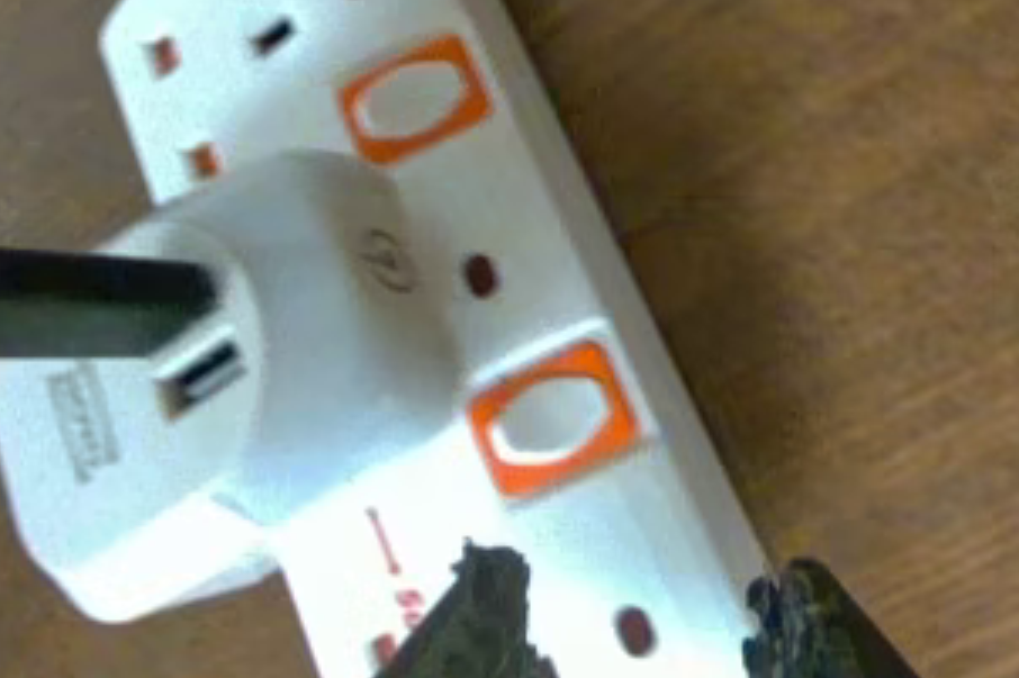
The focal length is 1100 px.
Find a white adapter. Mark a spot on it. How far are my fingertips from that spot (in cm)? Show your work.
Where the fingertips would meet: pixel (655, 607), depth ≈ 9.5 cm
White adapter: pixel (416, 399), depth ≈ 14.2 cm
Forward = object depth − fingertip depth = 14.2 − 9.5 = 4.7 cm
Right of the fingertips ≈ -3.1 cm
Down from the fingertips ≈ -1.0 cm
Straight-line distance = √(forward² + right² + down²) = √(4.7² + (-3.1)² + (-1.0)²) = 5.7 cm
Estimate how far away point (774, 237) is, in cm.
17.5
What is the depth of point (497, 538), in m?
0.156
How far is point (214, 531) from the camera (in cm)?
14.0
